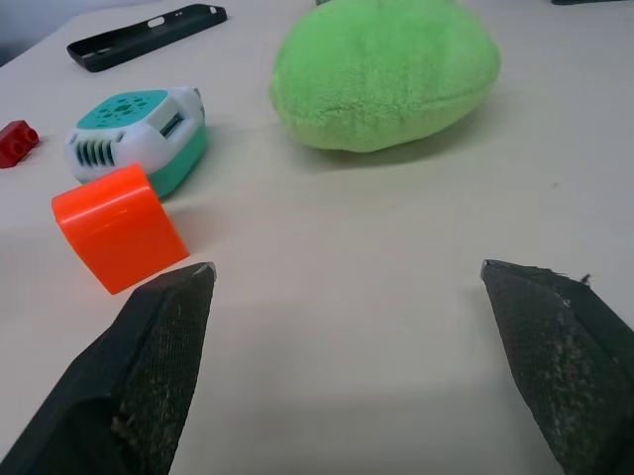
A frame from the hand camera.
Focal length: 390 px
The z-distance from the camera to the spot at pixel (x=466, y=349) is 10.5 cm.
The z-distance from the camera to the green plush at (x=386, y=69) is 14.4 cm.
The z-distance from the camera to the orange block at (x=120, y=228) is 13.7 cm.
The z-distance from the camera to the spot at pixel (x=157, y=290) is 7.5 cm.
